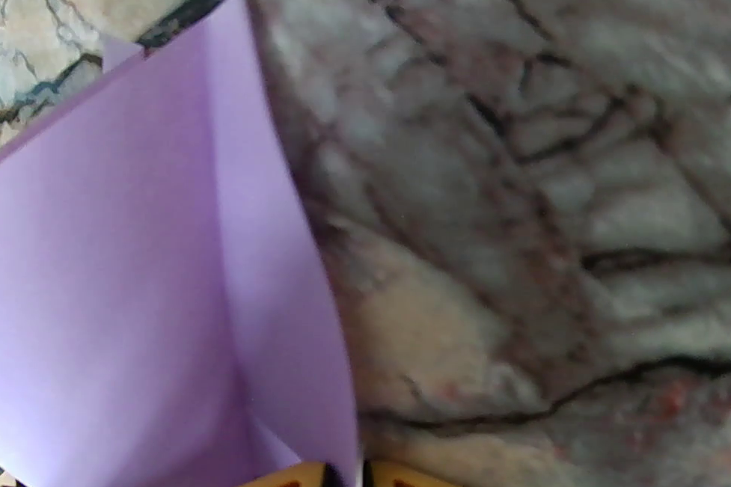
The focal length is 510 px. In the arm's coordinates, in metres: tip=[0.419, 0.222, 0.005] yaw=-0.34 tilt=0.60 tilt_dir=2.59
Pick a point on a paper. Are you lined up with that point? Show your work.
Paper: pixel (130, 333)
Going straight down, the gripper lands at: (364, 443)
Error right in the picture: about -0.038 m
Error up in the picture: about 0.024 m
Picture right, in the arm's axes = (cos(yaw), sin(yaw)) = (cos(-0.34), sin(-0.34)) = (0.943, -0.333)
Picture up, in the arm's axes = (-sin(yaw), cos(yaw)) = (0.333, 0.943)
Move = error right * picture right + error up * picture up = -0.038 * (0.943, -0.333) + 0.024 * (0.333, 0.943) = (-0.028, 0.035) m
Target = tip + move = (0.419, 0.222) + (-0.028, 0.035) = (0.391, 0.257) m
Distance to move = sqrt((-0.028)^2 + 0.035^2) = 0.045 m
Lined up (within 0.02 m)? 0.045 >= 0.02, so no
